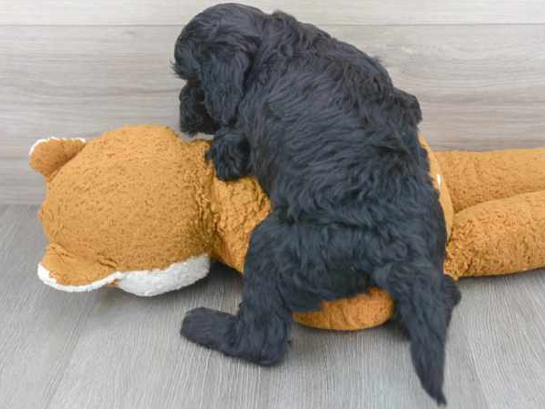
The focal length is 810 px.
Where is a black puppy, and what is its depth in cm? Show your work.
Location: (314, 182)
Edge pixels: (232, 4), (441, 403)
Size in pixels = √((441 − 232)² + (403 − 4)²) = 450 px
Physical size ≈ 41.0 cm
Depth = focal length × physical size / size in pixels = 810 × 41.0 / 450 = 73.8 cm
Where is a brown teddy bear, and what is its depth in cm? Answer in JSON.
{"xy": [209, 217], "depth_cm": 82.0}
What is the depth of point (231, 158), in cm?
79.7
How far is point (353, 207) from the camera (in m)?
0.714
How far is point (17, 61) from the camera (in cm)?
99.5
